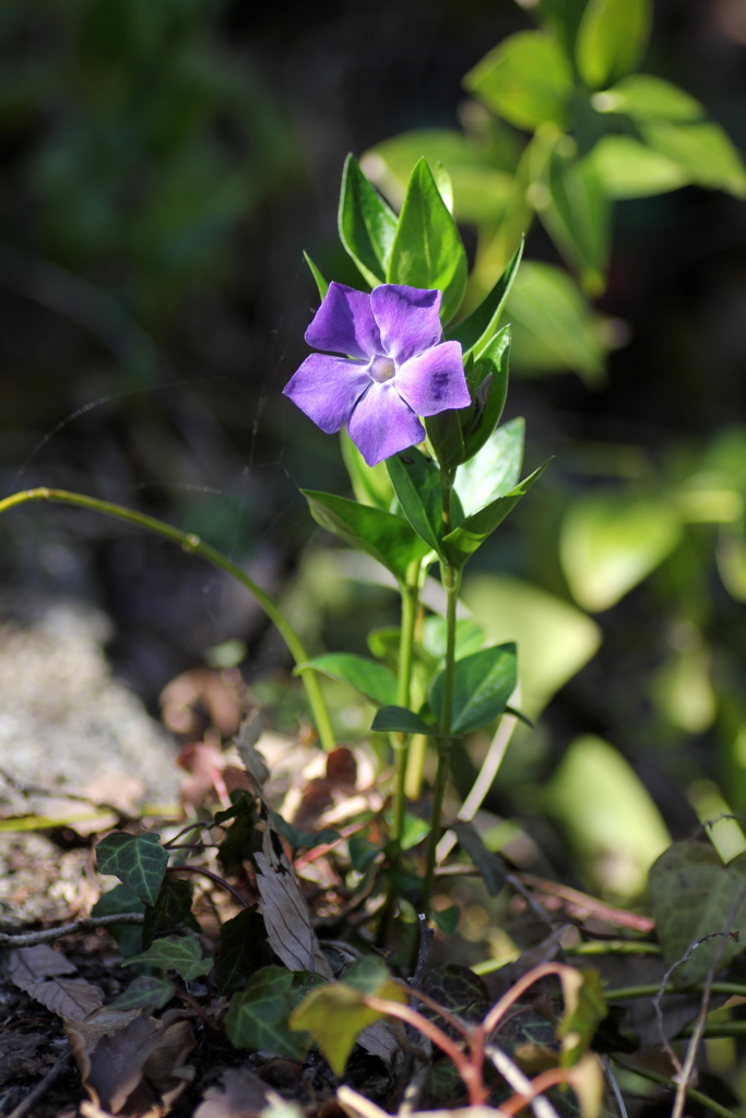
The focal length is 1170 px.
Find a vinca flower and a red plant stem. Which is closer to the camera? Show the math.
Vinca flower: at (378, 368), depth ≈ 25.5 cm
Red plant stem: at (441, 1043), depth ≈ 21.2 cm
Depths: 21.2 < 25.5
Closer to the camera: red plant stem
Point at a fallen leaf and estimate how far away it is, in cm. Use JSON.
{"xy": [286, 910], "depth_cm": 26.8}
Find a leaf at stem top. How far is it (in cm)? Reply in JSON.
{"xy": [428, 244], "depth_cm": 26.0}
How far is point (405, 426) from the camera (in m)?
0.24
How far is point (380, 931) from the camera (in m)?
0.30
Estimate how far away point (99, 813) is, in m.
0.33
